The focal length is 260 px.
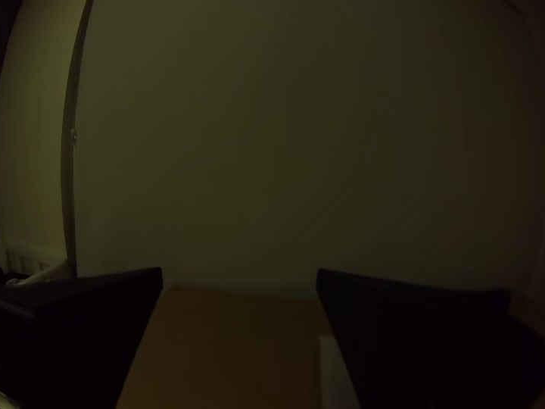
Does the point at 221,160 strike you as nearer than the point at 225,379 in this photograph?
No

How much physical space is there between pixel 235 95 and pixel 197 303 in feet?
1.66

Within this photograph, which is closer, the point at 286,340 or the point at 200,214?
the point at 286,340

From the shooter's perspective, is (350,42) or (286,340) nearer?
(286,340)

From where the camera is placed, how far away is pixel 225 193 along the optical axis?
63.3 cm

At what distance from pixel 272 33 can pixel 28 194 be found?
38.38 inches

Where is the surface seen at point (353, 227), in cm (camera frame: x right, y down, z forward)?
(20.7, 5.8, 64.9)

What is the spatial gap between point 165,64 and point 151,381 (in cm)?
70.7

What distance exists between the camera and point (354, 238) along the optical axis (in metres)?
0.65

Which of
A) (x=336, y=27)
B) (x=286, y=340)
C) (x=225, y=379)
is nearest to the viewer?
(x=225, y=379)

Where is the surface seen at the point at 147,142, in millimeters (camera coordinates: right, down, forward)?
(-317, -162, 609)

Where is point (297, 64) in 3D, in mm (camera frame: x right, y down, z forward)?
(69, -345, 582)

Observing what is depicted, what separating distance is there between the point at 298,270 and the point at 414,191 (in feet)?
1.24

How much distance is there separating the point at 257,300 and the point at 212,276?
0.14m

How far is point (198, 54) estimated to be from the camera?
0.57 meters

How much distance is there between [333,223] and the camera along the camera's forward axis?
2.122ft

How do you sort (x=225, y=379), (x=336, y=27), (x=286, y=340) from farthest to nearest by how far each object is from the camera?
1. (x=336, y=27)
2. (x=286, y=340)
3. (x=225, y=379)

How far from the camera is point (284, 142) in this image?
61.4 centimetres

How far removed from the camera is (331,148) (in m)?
0.62

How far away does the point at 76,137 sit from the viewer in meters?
0.60

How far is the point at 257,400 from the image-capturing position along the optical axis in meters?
0.30

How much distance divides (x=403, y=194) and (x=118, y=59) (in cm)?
87.2

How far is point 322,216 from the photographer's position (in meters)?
0.64
